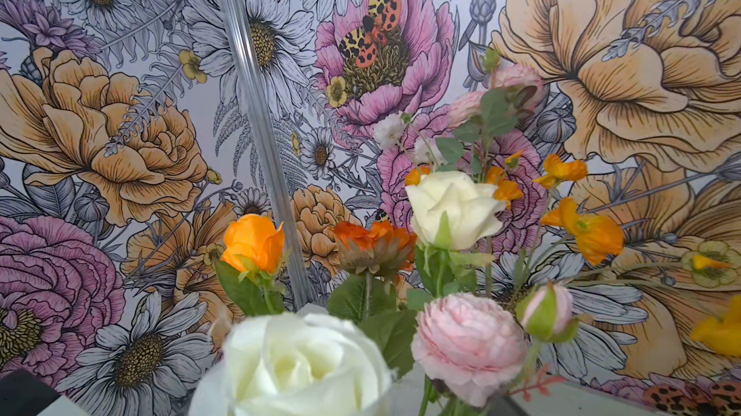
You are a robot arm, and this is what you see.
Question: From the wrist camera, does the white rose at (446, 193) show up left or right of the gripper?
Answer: Right.

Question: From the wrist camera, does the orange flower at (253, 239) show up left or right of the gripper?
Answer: Left.

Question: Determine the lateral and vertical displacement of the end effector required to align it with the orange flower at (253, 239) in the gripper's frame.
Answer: Left by 9.3 cm; down by 6.3 cm.

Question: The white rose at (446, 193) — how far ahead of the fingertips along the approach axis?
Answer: About 17.2 cm.

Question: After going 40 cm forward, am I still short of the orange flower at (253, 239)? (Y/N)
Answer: N.

